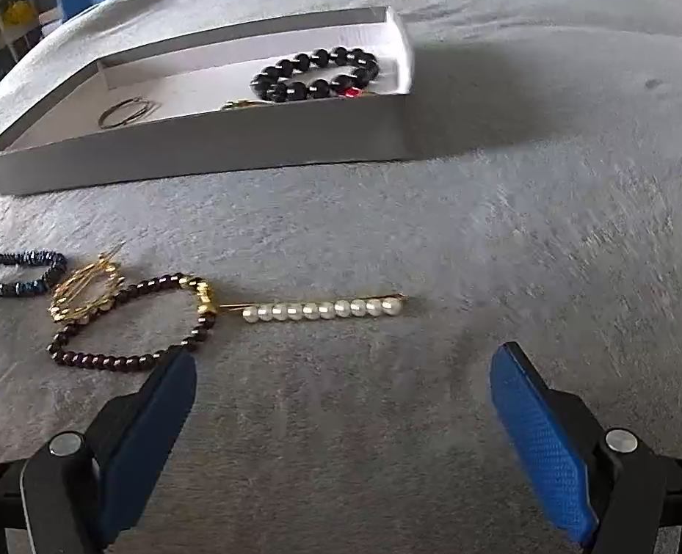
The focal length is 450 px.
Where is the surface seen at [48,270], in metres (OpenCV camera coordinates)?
(-0.143, 0.000, 0.189)

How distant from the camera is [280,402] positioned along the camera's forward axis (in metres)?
0.135

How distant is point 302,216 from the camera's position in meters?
0.198

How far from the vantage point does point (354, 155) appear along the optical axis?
0.219 metres

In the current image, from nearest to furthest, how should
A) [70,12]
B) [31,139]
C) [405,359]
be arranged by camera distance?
[405,359] → [31,139] → [70,12]

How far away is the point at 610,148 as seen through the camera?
0.208 metres

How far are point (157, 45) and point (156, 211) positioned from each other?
0.235 meters

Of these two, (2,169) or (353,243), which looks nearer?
(353,243)

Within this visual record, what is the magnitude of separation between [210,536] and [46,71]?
2.099 ft

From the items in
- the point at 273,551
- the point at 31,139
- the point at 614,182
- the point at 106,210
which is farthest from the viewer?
the point at 31,139

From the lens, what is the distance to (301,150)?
21.9 cm

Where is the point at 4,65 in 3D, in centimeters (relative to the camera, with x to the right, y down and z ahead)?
(-159.2, -94.7, 150.5)

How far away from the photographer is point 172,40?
0.349m

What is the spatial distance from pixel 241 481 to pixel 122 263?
12.2 cm

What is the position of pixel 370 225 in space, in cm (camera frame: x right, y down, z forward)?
(1.2, -2.2, 18.9)

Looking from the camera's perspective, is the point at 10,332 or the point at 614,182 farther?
the point at 614,182

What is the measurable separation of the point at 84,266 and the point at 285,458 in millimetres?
140

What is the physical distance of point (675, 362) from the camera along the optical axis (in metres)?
0.119

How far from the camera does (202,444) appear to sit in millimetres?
126

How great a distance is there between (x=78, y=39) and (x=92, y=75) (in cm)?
32.8

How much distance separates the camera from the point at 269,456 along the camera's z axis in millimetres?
122

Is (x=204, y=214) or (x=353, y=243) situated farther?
(x=204, y=214)

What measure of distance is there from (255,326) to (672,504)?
0.448 feet
